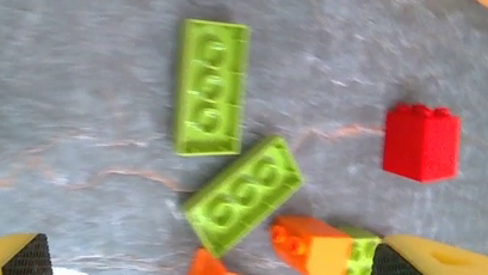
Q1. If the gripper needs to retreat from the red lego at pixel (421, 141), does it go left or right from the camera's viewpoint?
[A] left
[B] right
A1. A

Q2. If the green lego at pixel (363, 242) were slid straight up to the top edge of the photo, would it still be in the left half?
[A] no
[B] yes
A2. A

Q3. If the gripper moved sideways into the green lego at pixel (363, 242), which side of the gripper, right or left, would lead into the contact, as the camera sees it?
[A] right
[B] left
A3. A

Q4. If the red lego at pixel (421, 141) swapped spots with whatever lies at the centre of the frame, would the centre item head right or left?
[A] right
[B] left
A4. A

